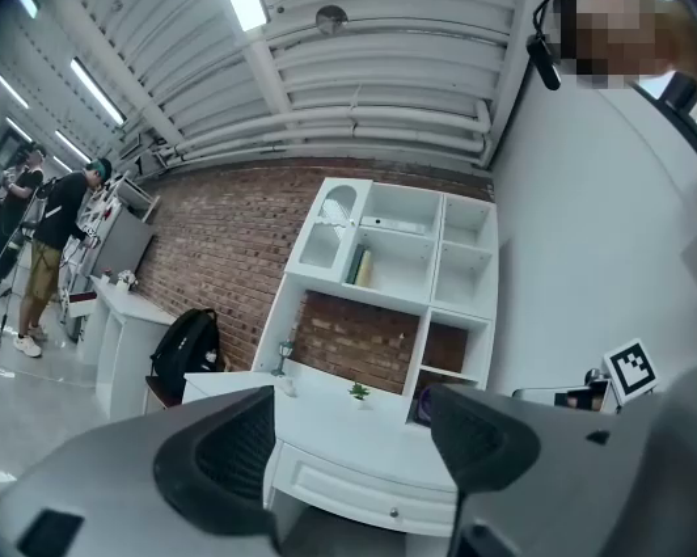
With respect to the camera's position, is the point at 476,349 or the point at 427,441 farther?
the point at 476,349

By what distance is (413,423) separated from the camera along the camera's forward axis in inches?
26.68

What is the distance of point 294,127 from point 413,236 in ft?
5.301

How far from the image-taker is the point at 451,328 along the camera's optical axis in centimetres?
101.8

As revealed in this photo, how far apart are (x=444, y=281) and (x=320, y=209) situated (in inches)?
32.55

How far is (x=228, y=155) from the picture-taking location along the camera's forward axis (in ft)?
6.361

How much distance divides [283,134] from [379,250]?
1.510m

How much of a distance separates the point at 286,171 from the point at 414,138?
124.0cm

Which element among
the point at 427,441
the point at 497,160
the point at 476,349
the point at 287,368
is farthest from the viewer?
the point at 497,160

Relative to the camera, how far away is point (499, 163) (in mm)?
1281

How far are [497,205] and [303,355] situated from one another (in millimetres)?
1789

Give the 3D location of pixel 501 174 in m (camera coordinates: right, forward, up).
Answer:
(1.206, 1.247, 0.845)

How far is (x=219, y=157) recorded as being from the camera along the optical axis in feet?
6.562

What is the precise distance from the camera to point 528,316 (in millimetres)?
739

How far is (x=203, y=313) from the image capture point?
1.108 metres

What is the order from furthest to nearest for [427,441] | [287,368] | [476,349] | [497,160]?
[497,160] > [287,368] > [476,349] > [427,441]

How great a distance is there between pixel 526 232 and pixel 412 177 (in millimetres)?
993

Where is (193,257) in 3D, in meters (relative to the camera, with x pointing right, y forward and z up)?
(-1.509, 1.666, 0.216)

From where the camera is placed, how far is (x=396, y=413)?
0.808m

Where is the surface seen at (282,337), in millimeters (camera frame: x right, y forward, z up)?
(-373, 1059, -329)

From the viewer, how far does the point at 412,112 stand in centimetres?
115.4

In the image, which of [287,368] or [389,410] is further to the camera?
[287,368]

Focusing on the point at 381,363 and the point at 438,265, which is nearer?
the point at 438,265
